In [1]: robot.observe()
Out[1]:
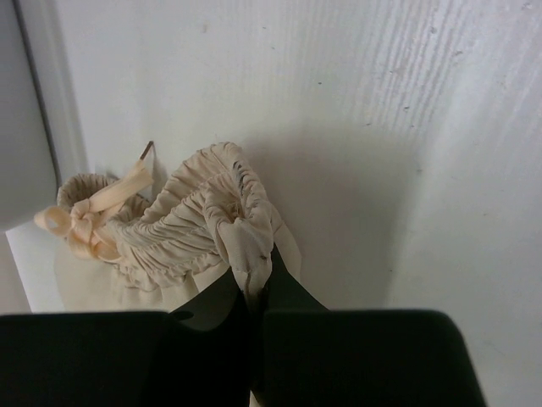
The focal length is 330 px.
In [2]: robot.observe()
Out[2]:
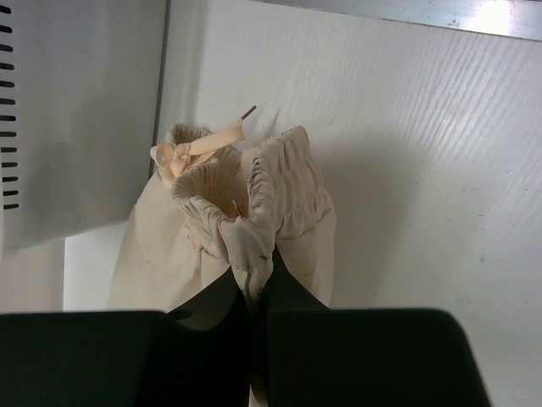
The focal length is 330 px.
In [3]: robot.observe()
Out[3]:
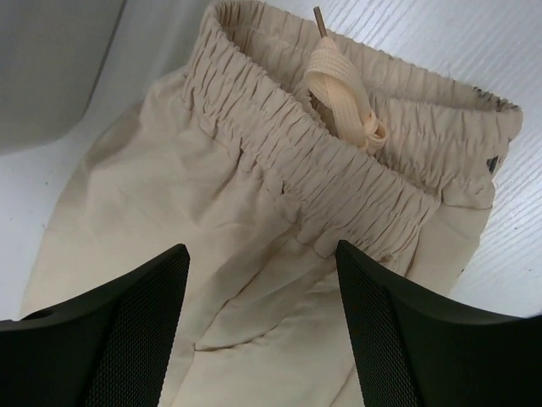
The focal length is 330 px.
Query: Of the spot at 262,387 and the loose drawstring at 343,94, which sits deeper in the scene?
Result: spot at 262,387
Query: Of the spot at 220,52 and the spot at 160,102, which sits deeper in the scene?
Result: spot at 160,102
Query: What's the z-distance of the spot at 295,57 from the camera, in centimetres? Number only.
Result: 17.5
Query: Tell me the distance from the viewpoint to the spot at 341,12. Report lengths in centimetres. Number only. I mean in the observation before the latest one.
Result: 21.2
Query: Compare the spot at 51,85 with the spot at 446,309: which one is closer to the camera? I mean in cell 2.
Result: spot at 446,309
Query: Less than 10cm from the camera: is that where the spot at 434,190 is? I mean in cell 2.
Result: No
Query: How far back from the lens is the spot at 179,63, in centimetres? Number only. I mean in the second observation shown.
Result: 31.6
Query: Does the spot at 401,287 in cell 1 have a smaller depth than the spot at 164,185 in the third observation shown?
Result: Yes
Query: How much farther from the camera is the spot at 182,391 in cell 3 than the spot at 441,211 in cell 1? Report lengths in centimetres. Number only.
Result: 9.8
